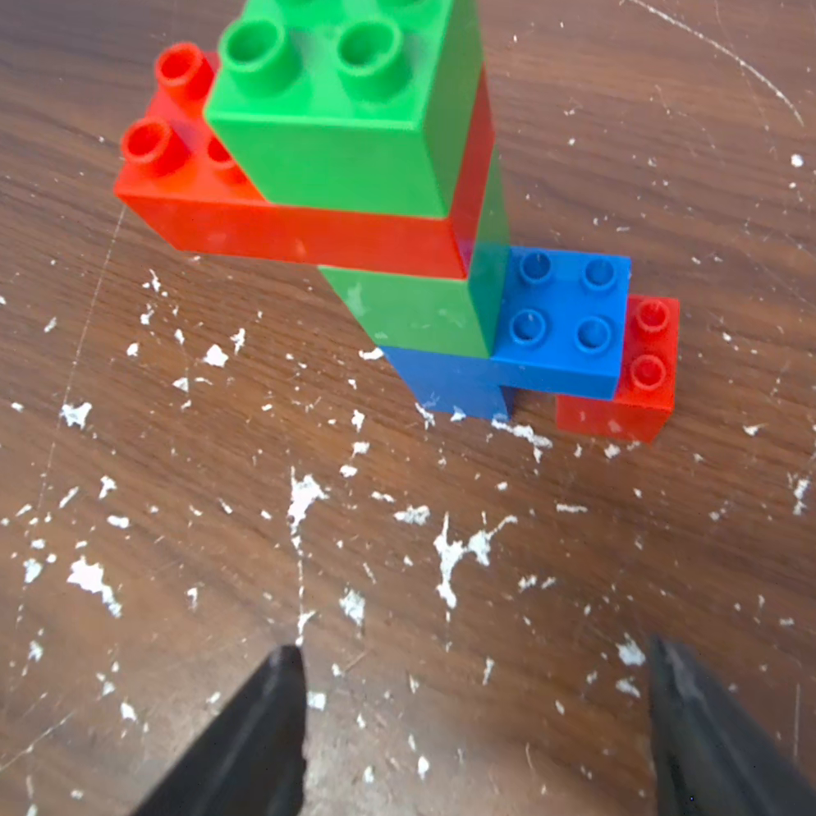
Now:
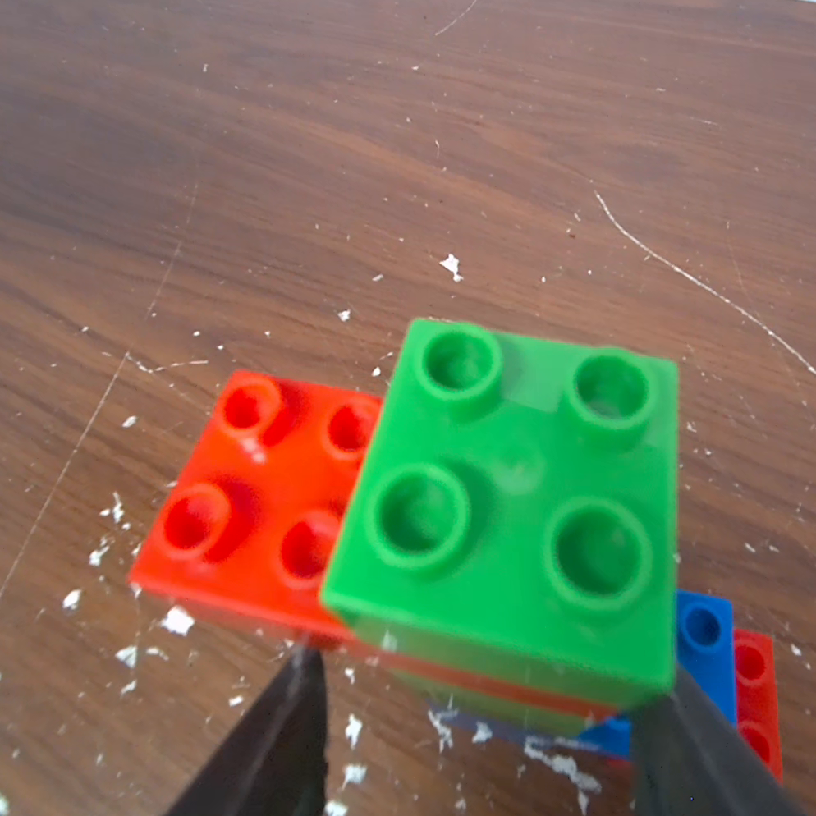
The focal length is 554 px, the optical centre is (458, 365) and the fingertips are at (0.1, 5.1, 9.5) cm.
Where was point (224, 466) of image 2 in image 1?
[168, 112]
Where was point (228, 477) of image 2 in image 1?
[171, 119]
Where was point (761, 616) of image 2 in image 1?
[699, 313]
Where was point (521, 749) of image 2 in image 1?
[489, 422]
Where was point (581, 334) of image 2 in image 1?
[550, 88]
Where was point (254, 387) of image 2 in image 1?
[183, 50]
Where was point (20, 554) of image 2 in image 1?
[87, 322]
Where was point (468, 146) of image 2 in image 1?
out of view
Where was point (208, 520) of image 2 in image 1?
[156, 137]
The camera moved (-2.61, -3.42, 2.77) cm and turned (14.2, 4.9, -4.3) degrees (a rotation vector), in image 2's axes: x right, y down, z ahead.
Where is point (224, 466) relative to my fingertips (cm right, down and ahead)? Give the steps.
Match in image 1: (168, 112)
Lens distortion: small, but non-square pixels can throw off triangulation
Depth ≈ 7.7 cm
Right of the camera = (x - centre x) × depth / focal length = (224 - 458) × 7.7 / 554 = -3.3 cm
Down from the camera = (y - centre y) × depth / focal length = (466 - 365) × 7.7 / 554 = 1.4 cm
Offset = (right, down, depth) - fingertips = (-3.3, 1.4, 7.7) - (0.1, 5.1, 9.5) = (-3.4, -3.7, -1.8) cm
If I closed now, would that point be between the fingertips? no
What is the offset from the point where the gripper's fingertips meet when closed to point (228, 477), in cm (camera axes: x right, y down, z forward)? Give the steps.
Match in image 1: (171, 119)
Lens distortion: small, but non-square pixels can throw off triangulation
Depth ≈ 7.6 cm
Right of the camera = (x - centre x) × depth / focal length = (228 - 458) × 7.6 / 554 = -3.2 cm
Down from the camera = (y - centre y) × depth / focal length = (477 - 365) × 7.6 / 554 = 1.5 cm
Offset = (right, down, depth) - fingertips = (-3.2, 1.5, 7.6) - (0.1, 5.1, 9.5) = (-3.3, -3.6, -1.9) cm
If I closed now, would that point be between the fingertips? no
